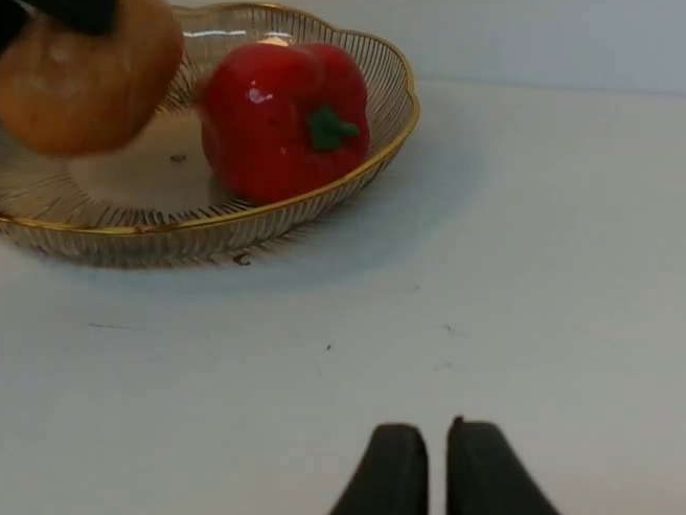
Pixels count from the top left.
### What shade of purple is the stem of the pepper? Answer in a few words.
It isn't purple; it's green.

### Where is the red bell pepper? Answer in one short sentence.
The red bell pepper is in a clear ribbed bowl with a gold rim.

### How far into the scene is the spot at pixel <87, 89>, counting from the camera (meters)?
0.360 m

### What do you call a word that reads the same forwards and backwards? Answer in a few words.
A palindrome

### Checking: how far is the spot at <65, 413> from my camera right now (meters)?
0.341 m

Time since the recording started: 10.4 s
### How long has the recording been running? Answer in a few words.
10.4 seconds

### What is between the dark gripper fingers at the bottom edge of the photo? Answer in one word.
Nothing

